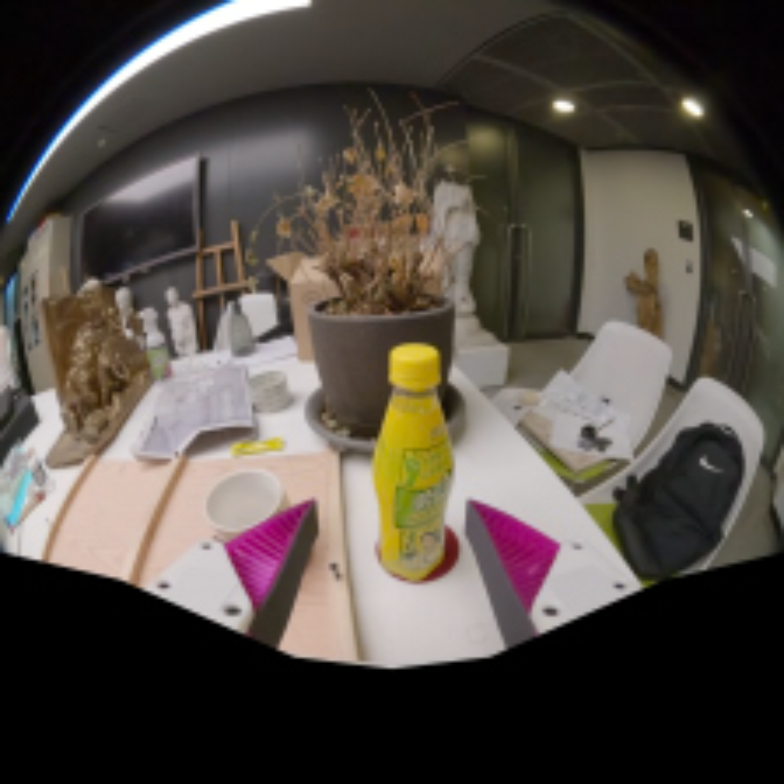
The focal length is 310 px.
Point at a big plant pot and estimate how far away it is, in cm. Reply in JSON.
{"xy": [348, 351], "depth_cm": 39.5}
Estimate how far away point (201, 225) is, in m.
1.829
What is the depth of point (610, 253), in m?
2.614
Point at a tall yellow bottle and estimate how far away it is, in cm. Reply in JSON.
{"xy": [411, 460], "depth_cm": 19.7}
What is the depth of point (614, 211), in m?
2.311
